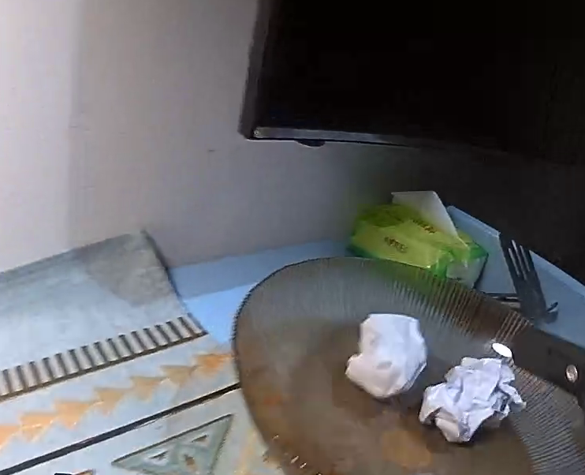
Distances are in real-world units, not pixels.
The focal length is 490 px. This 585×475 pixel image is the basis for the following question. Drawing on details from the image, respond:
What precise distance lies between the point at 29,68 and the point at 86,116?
0.061 metres

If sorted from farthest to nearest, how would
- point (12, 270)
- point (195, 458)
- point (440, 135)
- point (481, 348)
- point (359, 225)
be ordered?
point (359, 225)
point (440, 135)
point (481, 348)
point (12, 270)
point (195, 458)

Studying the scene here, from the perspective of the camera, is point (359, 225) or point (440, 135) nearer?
point (440, 135)

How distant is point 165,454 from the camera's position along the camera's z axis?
26.0 cm

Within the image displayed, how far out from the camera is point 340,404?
31.7 centimetres

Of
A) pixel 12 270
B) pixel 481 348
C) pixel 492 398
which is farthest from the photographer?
pixel 481 348

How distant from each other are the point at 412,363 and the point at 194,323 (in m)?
0.177

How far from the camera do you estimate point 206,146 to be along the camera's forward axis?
0.424 m

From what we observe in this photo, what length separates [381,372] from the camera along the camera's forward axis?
1.017 ft

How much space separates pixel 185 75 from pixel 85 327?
8.66 inches

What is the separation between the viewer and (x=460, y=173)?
2.332 feet

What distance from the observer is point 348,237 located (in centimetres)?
60.3

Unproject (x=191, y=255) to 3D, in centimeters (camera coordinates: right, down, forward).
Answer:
(-9.8, 1.6, 46.5)

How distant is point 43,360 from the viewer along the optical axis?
1.007ft

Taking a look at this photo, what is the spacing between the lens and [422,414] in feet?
1.038

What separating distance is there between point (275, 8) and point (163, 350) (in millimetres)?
257

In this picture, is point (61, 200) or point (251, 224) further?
point (251, 224)

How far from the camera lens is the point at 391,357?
0.311 metres

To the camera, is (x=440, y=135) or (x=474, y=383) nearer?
(x=474, y=383)

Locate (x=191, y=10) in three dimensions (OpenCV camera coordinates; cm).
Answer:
(-7.4, -18.7, 35.7)

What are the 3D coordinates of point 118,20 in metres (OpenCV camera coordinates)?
(-0.122, -0.170, 0.324)

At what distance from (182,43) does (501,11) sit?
322mm

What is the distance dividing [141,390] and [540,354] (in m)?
0.248
